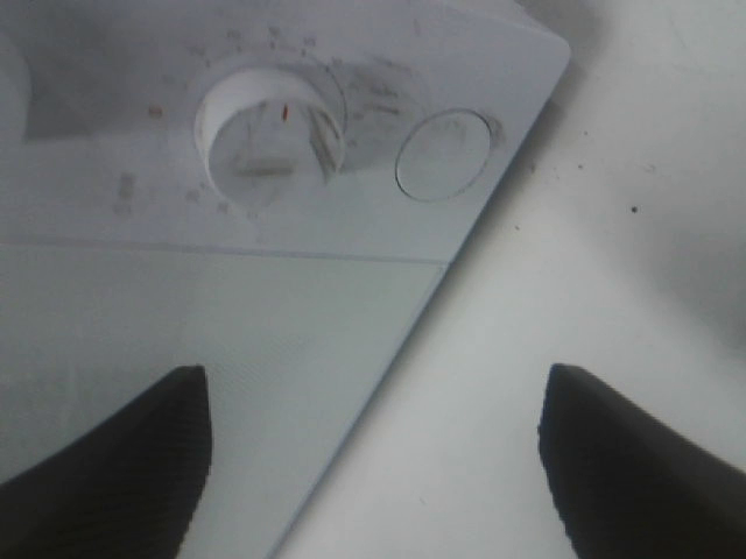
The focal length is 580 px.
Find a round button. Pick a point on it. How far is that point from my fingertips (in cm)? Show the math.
Where the fingertips would meet: at (373, 408), depth ≈ 12.0 cm
Round button: at (443, 154), depth ≈ 19.2 cm
Forward = object depth − fingertip depth = 19.2 − 12.0 = 7.2 cm
Right of the fingertips ≈ 2.3 cm
Down from the fingertips ≈ -6.5 cm
Total distance = √(forward² + right² + down²) = √(7.2² + 2.3² + (-6.5)²) = 10.0 cm
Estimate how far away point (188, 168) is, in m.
0.162
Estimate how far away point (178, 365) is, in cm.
21.7
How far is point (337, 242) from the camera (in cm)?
20.3
